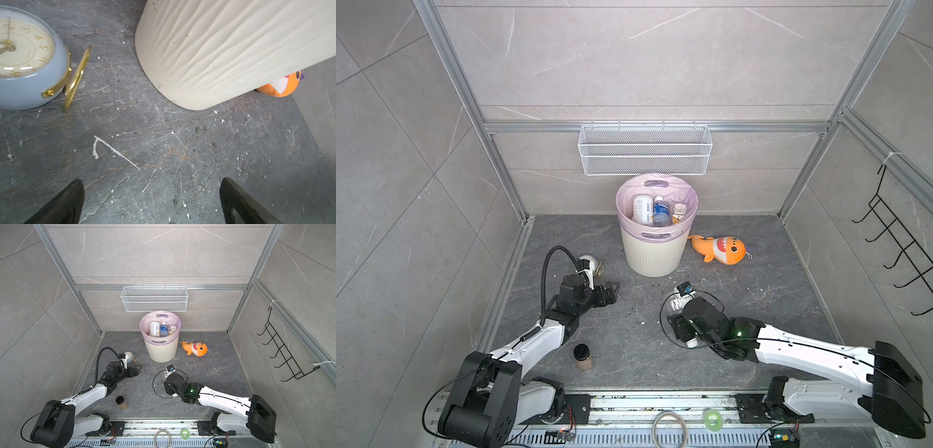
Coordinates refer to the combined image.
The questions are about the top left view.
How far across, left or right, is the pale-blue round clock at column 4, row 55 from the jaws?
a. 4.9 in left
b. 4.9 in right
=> a
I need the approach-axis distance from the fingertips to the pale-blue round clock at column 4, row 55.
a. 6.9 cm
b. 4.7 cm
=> a
